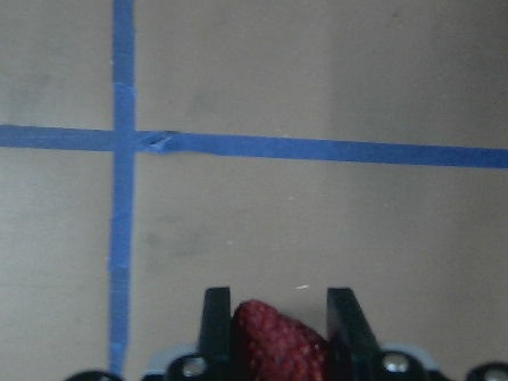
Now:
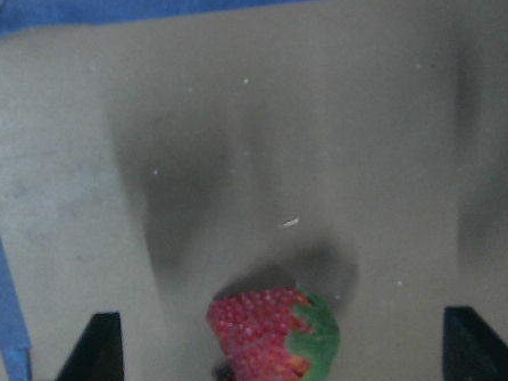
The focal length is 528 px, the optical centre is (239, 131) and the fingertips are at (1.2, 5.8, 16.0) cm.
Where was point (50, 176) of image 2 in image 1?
[170, 235]
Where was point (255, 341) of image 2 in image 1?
[293, 351]
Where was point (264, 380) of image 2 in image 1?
out of view
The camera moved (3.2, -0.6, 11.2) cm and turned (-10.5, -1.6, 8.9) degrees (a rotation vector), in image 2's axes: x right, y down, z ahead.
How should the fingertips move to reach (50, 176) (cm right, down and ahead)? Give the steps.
Same point in image 1: (170, 235)
Lens distortion: small
Corrected for the turn = (170, 235) rotated by (10.5, 1.6, -8.9) degrees = (195, 145)
Parallax in x = 195 - 50 = 145 px
Pixels from centre = 195 - 239 = -44 px
Depth = (focal length * move right - pixels from centre * move ahead) / parallax = (528 * 3.2 - (-44) * 11.2) / 145 = (1689.6 - (-492.8)) / 145 = 2182.4 / 145 = 15.1 cm
Right of the camera = (x - centre x) * depth / focal length = (50 - 239) * 15.1 / 528 = -5.4 cm
Down from the camera = (y - centre y) * depth / focal length = (176 - 131) * 15.1 / 528 = 1.3 cm
From the fingertips = (right, down, depth) - fingertips = (-5.4, 1.3, 15.1) - (1.2, 5.8, 16.0) = (-6.6, -4.5, -0.9) cm
Between the fingers? no
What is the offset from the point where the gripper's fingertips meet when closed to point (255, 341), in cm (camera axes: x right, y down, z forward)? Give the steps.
Same point in image 1: (293, 351)
Lens distortion: small
Corrected for the turn = (293, 351) rotated by (10.5, 1.6, -8.9) degrees = (329, 234)
Parallax in y = 234 - 341 = -107 px
Pixels from centre = 234 - 131 = 103 px
Depth = (focal length * move down - pixels from centre * move ahead) / parallax = (528 * (-0.6) - 103 * 11.2) / (-107) = (-316.8 - 1153.6) / (-107) = -1470.4 / (-107) = 13.7 cm
Right of the camera = (x - centre x) * depth / focal length = (255 - 239) * 13.7 / 528 = 0.4 cm
Down from the camera = (y - centre y) * depth / focal length = (341 - 131) * 13.7 / 528 = 5.4 cm
From the fingertips = (right, down, depth) - fingertips = (0.4, 5.4, 13.7) - (1.2, 5.8, 16.0) = (-0.8, -0.4, -2.3) cm
Between the fingers? yes
